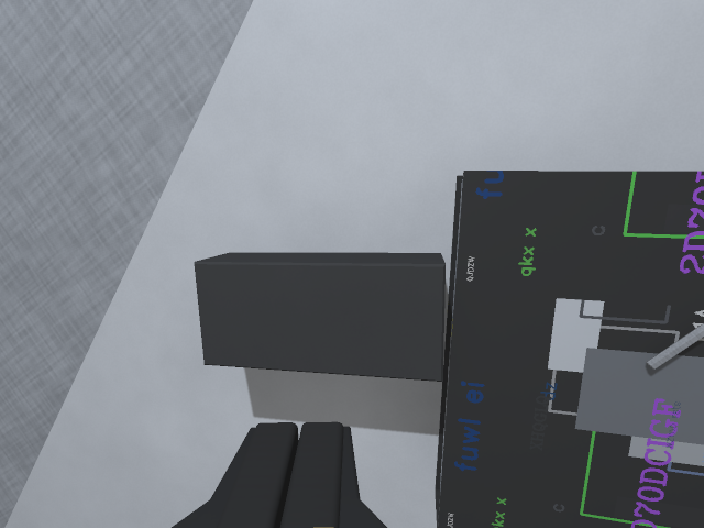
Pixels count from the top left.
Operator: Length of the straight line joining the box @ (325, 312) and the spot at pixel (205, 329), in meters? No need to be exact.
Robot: 0.05
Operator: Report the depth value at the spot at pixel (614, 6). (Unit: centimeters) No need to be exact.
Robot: 12
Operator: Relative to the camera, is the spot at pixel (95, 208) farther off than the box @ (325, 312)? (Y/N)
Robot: Y
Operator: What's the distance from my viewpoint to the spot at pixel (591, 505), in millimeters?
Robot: 126
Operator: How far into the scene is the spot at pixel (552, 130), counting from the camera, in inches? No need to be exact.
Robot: 5
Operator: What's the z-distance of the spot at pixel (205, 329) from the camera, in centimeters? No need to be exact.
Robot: 14
